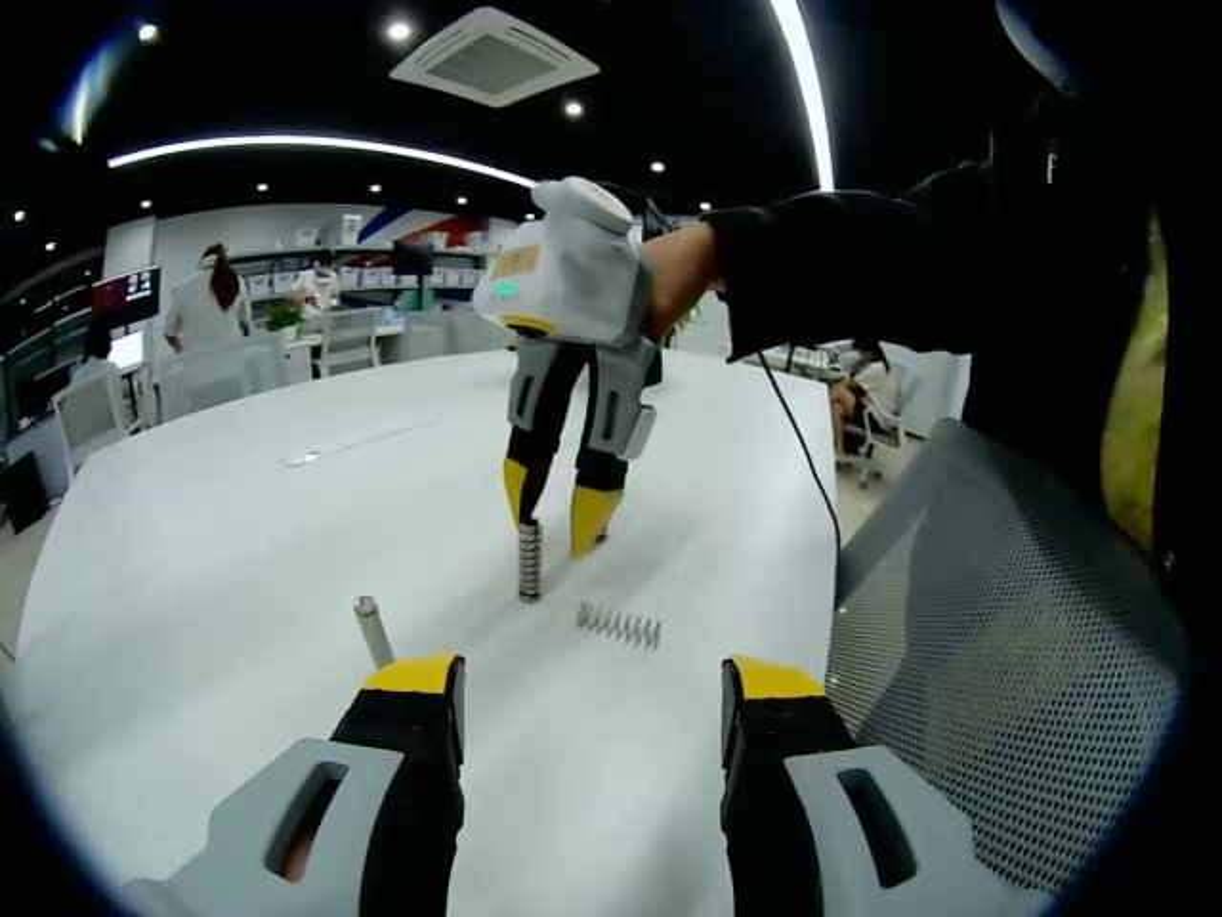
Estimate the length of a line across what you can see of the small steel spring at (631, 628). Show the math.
Real size ≈ 5.4 cm
Edge pixels: (579, 613), (660, 637)
Size in the image = √((660 - 579)² + (637 - 613)²) = 84 px
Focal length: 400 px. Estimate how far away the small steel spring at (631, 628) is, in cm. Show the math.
Depth = focal length · real size / size in the image = 400 · 5.4 / 84 = 25.7 cm
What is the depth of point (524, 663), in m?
0.208
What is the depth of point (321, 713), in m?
0.144
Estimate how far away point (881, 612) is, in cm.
23.5
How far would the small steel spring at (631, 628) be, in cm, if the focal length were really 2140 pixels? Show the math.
Depth = focal length · real size / size in the image = 2140 · 5.4 / 84 = 137.6 cm
